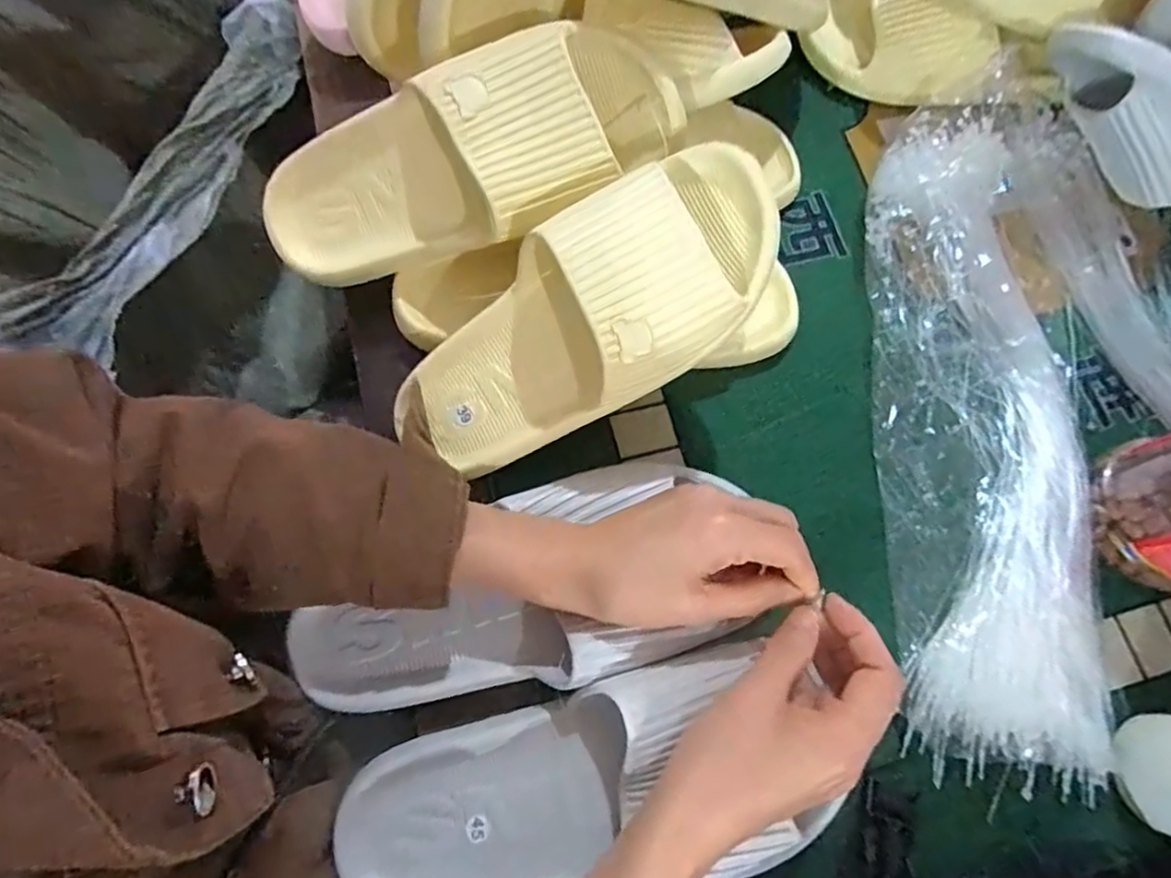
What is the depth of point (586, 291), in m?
0.307
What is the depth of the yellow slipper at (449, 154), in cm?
36.9
